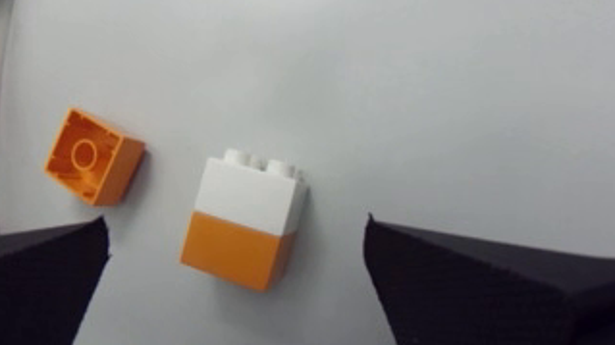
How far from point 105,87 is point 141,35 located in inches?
1.19

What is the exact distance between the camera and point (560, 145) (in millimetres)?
158

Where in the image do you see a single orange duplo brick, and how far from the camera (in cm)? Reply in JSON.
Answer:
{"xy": [93, 159], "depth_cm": 17.1}

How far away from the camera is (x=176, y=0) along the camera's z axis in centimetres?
18.3

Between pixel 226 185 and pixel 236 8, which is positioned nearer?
pixel 226 185

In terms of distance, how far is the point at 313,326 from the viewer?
16.7 cm

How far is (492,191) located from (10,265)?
0.158m

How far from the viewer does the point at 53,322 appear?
0.075 meters

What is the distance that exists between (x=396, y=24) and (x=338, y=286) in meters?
0.106

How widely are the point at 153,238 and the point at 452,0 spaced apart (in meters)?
0.162

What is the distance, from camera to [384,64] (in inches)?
6.65

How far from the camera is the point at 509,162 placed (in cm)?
16.0

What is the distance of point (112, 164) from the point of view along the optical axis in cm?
15.9

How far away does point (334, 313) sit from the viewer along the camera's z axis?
0.167m

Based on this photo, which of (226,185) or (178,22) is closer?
(226,185)

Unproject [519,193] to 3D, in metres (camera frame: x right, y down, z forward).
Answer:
(0.084, 0.010, 0.159)

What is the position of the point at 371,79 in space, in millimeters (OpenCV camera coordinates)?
(26, -36, 169)
